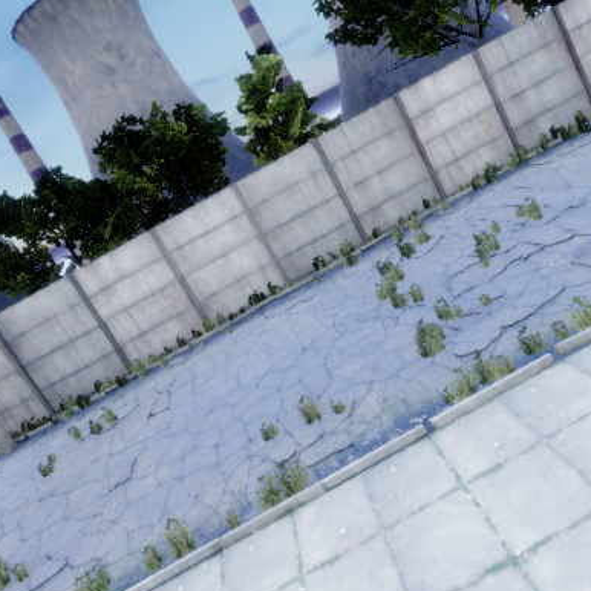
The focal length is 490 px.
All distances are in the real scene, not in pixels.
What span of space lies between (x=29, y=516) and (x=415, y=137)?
14001mm

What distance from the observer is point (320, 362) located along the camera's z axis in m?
10.0

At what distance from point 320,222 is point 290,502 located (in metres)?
10.3

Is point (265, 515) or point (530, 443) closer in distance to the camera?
point (530, 443)

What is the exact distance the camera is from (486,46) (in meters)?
14.7

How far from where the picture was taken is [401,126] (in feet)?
49.1

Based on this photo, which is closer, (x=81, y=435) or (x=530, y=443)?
(x=530, y=443)

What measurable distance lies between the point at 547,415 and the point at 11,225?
19.0 metres

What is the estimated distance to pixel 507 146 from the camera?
1564 centimetres

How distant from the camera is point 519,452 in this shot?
5.66m

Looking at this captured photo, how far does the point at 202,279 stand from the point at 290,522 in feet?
33.5

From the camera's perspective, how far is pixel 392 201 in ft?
51.4

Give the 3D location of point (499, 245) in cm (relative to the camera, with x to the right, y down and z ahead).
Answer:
(424, -109, 1023)

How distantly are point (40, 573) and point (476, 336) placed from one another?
7923 millimetres

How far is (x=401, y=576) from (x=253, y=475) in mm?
3178

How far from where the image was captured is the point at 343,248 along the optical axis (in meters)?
15.5

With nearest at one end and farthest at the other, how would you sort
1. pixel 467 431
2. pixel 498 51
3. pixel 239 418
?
pixel 467 431, pixel 239 418, pixel 498 51

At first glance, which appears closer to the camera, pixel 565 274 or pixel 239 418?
pixel 565 274

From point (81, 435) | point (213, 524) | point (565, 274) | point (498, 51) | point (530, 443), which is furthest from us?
point (498, 51)

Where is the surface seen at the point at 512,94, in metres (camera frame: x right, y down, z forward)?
(6.97, -6.53, 15.20)

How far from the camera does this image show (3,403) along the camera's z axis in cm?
1603

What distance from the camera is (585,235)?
904cm

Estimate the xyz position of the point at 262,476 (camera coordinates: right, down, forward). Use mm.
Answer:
(-455, 2384, 6973)
